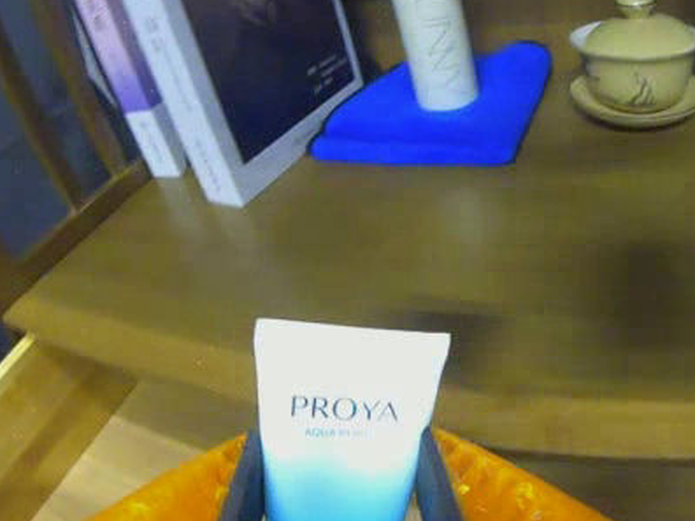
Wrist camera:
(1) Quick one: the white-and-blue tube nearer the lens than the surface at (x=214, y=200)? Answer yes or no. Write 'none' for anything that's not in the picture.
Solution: Yes.
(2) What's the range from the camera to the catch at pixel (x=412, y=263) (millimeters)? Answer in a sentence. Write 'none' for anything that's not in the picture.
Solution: none
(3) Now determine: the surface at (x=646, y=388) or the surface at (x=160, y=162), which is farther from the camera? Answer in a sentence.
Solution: Of the surface at (x=646, y=388) and the surface at (x=160, y=162), the more remote from the camera is the surface at (x=160, y=162).
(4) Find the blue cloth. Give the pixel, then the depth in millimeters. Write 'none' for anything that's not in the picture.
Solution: (x=443, y=130), 344 mm
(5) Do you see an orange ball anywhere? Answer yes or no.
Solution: No.
